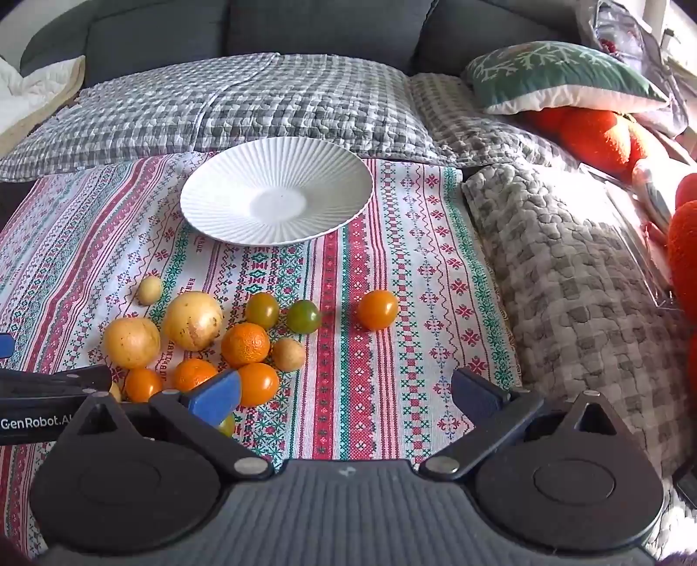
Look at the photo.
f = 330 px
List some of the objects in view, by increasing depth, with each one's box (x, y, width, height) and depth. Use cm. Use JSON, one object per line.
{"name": "yellow potato", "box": [103, 317, 57, 52], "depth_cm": 20.3}
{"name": "orange tomato", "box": [124, 368, 39, 35], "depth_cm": 20.4}
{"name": "orange tomato", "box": [173, 358, 45, 34], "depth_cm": 20.6}
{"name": "orange tomato", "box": [237, 363, 42, 44], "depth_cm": 21.4}
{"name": "orange tomato", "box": [221, 322, 49, 47], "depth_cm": 22.2}
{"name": "yellow potato", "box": [162, 291, 61, 60], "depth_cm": 22.8}
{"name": "gray checkered blanket", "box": [463, 164, 234, 392], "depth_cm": 22.8}
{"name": "yellow potato", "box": [271, 337, 35, 35], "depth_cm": 23.2}
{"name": "green tomato", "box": [287, 300, 34, 34], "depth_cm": 25.5}
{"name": "green tomato", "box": [245, 293, 34, 37], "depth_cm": 25.5}
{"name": "orange tomato", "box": [357, 290, 42, 41], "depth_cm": 25.7}
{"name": "yellow potato", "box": [136, 276, 27, 30], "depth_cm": 26.4}
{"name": "white fluted plate", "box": [180, 137, 193, 109], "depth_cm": 37.5}
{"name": "gray checkered blanket", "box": [0, 54, 575, 127], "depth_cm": 44.0}

